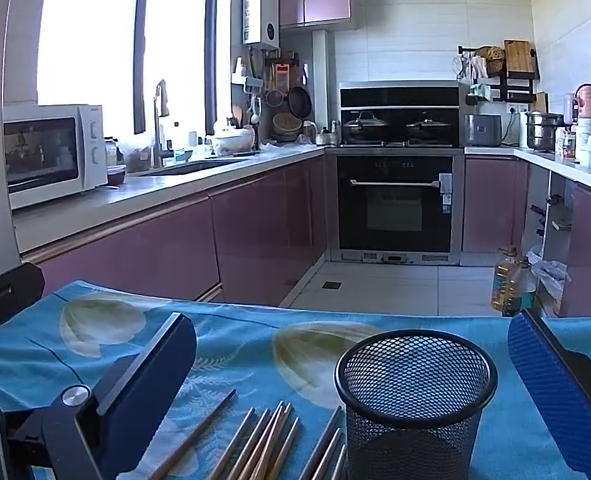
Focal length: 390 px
[request] Estimate the distance between the camera and the surface at (211, 279). I need it in m. Return JSON.
[reply] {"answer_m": 1.33}
[request] Does the surface at (102, 27) appear deeper in the image than the surface at (466, 224)? Return JSON.
[reply] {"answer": false}
[request] Estimate how far from the lens the surface at (462, 427) is. I need it in m. Return JSON.
[reply] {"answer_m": 0.17}
[request] How far back from the lens is the surface at (462, 265) (m)? Return JSON.
[reply] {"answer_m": 2.45}
[request] Would you say the surface at (480, 232) sits under 1 m away from the camera? Return JSON.
[reply] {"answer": false}
[request] How far apart are the surface at (480, 232) and the surface at (340, 24) in real space, point to point (m)? Return JSON.
[reply] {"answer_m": 1.86}
